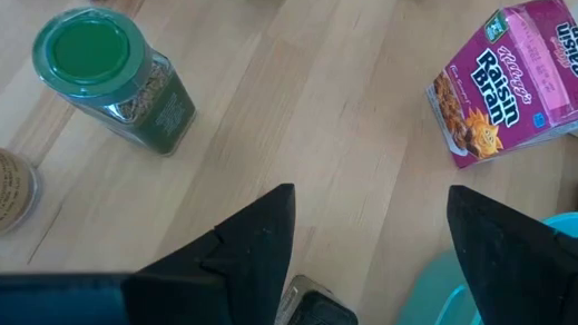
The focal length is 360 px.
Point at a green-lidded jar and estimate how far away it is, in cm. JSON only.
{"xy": [99, 63], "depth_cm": 15.8}
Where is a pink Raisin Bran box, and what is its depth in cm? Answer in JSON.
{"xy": [519, 90], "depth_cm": 19.7}
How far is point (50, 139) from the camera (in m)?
0.243
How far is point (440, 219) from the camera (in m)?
0.281
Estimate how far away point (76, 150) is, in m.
0.244
